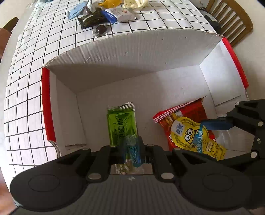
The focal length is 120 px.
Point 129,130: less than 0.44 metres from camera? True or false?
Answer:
true
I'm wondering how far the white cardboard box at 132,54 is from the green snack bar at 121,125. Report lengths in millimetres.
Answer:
I'd say 108 millimetres.
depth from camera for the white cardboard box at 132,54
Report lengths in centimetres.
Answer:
That's 16.4 centimetres.
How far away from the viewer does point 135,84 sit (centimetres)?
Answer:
Around 22.6 centimetres.
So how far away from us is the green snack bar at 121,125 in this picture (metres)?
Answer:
The depth is 0.193 metres.
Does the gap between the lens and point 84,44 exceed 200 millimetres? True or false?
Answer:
false
